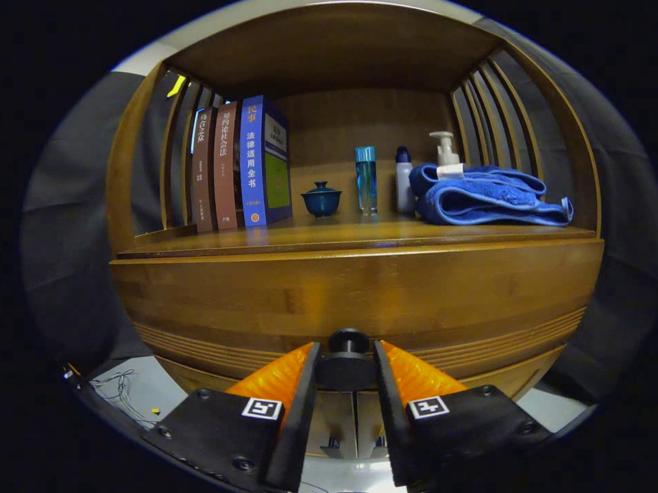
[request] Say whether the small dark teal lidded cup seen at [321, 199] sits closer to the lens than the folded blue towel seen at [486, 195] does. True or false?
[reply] False.
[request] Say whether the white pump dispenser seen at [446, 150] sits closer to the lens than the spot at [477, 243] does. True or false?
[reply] False.
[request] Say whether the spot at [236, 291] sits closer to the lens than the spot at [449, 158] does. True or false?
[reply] True.
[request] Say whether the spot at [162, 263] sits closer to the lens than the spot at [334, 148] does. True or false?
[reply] True.
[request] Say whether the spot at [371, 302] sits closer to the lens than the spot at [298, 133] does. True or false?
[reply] True.
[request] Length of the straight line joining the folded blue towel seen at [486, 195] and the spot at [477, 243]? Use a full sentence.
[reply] The Euclidean distance from the folded blue towel seen at [486, 195] to the spot at [477, 243] measures 0.079 m.
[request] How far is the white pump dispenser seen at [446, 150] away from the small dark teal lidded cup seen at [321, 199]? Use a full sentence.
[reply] The segment joining the white pump dispenser seen at [446, 150] and the small dark teal lidded cup seen at [321, 199] has a length of 0.260 m.
